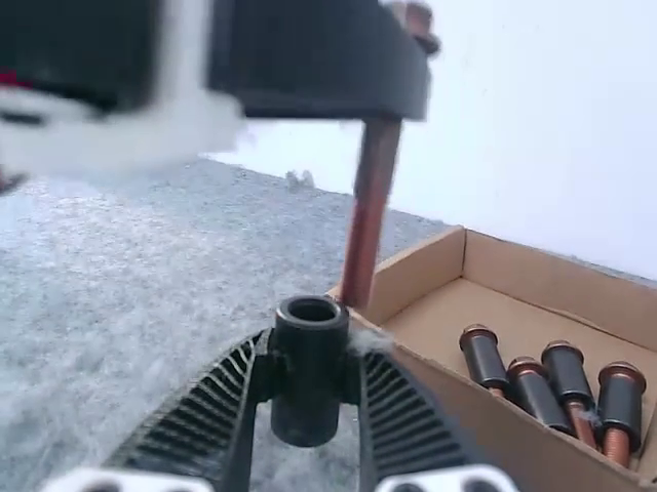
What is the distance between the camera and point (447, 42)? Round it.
40 cm
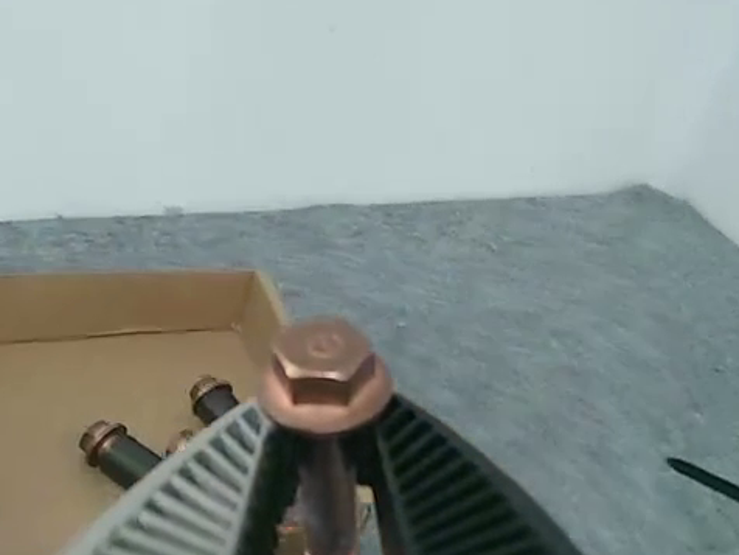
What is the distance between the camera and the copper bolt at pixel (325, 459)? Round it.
11 cm
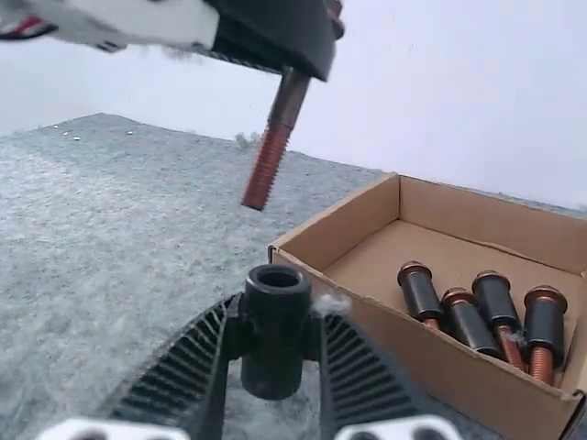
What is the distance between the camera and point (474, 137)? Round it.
39 cm
